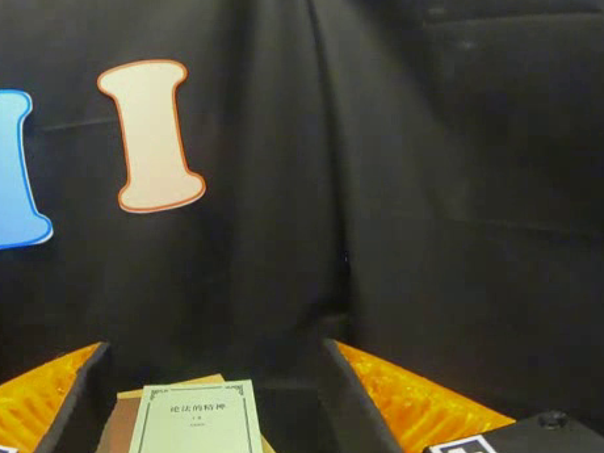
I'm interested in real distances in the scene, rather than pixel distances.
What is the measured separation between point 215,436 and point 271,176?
0.53 meters

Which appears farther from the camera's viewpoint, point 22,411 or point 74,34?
point 74,34

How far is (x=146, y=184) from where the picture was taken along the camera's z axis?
719mm

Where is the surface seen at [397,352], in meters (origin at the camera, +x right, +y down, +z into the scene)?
(0.205, 0.295, 0.823)

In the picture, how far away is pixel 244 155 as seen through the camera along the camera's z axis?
78.9cm

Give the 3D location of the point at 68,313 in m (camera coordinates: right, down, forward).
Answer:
(-0.426, 0.199, 0.688)

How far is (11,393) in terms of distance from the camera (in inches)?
3.71

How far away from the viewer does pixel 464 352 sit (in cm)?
72.9

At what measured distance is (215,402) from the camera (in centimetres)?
56.0

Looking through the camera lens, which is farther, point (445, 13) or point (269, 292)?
point (269, 292)

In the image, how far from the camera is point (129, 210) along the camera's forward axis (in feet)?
2.34

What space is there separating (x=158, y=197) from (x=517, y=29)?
2.339ft

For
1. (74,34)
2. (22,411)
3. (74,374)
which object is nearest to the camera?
(22,411)

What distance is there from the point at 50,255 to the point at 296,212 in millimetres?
475

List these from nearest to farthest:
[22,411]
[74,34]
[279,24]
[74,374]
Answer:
[22,411]
[74,374]
[74,34]
[279,24]

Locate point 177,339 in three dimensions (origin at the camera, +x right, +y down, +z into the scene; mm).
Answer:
(-243, 270, 811)

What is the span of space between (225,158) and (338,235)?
0.28 meters

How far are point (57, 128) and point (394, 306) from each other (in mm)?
738

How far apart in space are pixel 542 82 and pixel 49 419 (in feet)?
2.32

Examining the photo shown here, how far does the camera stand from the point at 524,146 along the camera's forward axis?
0.59m

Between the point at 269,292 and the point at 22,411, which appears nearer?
the point at 22,411

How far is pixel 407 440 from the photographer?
0.10 meters

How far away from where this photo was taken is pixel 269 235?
826mm
